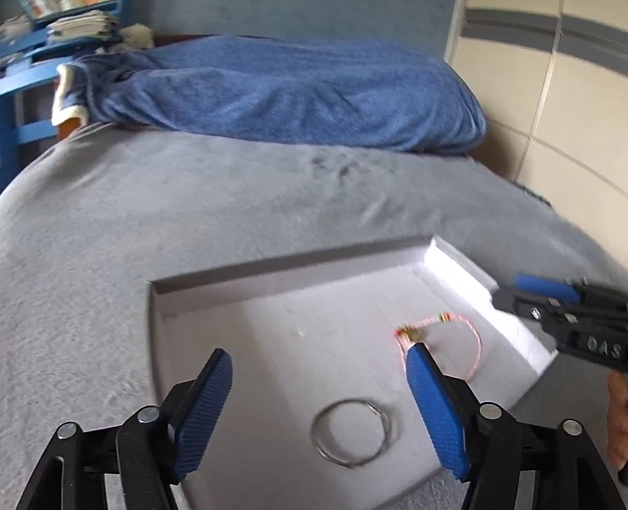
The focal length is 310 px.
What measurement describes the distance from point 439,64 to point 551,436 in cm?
124.7

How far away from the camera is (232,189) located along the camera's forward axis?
17.13 inches

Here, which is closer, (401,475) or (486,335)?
(401,475)

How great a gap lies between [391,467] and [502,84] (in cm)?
186.5

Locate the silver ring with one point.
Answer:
[352, 432]

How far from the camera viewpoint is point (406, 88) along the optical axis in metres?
0.870

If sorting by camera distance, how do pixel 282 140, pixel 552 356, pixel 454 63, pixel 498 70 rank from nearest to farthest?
pixel 552 356 → pixel 282 140 → pixel 498 70 → pixel 454 63

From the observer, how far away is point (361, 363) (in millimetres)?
213

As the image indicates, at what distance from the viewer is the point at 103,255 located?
0.267 meters

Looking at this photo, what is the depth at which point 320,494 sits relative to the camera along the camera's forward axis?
0.128 m

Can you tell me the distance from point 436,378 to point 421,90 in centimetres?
101.8

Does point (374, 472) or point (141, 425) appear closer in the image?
point (141, 425)

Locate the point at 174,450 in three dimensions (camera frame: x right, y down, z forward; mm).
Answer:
(-35, 48, 59)

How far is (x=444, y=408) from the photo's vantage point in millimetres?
74

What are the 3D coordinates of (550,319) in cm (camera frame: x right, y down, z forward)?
(13.9, 3.6, 13.9)

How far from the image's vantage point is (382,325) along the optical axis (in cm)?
24.9

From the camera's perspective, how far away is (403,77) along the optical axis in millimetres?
881

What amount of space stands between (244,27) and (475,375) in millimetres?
1702
